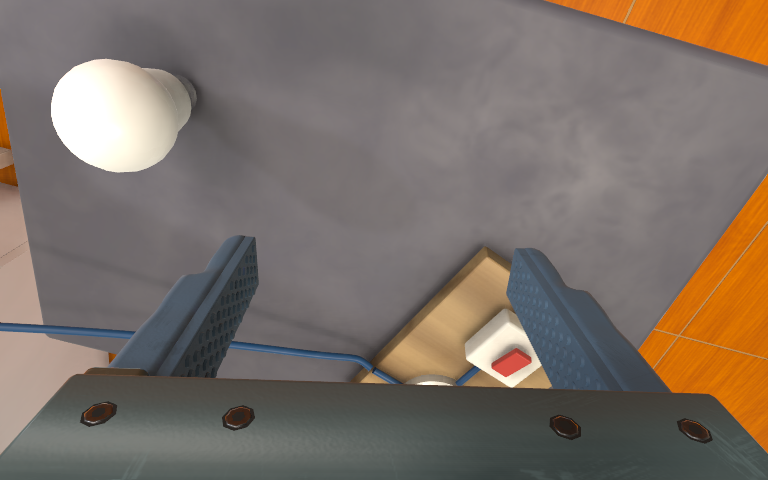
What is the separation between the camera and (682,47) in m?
0.265

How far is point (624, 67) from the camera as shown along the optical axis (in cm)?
27.2

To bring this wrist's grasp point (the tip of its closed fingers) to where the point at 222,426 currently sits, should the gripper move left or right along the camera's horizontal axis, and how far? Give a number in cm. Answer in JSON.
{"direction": "left", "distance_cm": 2.4}

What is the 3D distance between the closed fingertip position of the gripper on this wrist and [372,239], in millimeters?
184

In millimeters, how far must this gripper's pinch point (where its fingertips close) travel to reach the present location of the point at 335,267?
204

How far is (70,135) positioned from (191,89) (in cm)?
9.3

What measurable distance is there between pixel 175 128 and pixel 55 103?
0.178 ft

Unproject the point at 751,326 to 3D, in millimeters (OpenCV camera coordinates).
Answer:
(732, 172, 882)

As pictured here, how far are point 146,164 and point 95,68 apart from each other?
51 mm

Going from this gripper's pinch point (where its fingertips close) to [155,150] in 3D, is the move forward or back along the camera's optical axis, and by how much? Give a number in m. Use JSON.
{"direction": "forward", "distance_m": 0.076}

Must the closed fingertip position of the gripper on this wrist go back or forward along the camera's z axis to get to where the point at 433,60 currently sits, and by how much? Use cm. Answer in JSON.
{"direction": "forward", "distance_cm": 11.6}

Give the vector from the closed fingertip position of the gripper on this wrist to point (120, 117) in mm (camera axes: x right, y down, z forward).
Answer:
(-131, -70, 56)

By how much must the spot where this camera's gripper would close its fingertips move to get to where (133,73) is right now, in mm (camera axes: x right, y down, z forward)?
(-129, -95, 64)

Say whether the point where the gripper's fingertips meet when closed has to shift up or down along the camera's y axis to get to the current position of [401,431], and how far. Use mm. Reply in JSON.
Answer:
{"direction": "down", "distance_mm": 19}

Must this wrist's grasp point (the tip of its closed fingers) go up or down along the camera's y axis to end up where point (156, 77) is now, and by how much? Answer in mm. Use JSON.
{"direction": "up", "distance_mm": 102}

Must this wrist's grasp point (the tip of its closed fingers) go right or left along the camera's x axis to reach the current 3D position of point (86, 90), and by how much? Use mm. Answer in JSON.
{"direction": "left", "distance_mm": 144}

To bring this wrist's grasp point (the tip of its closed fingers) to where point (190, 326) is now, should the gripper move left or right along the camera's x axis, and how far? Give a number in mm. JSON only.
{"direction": "left", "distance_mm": 48}

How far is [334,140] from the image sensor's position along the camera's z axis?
1.020 ft

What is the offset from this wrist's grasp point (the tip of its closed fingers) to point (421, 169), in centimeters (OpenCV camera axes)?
(2.6, -6.0, 15.2)

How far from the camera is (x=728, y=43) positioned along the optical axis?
0.649 meters
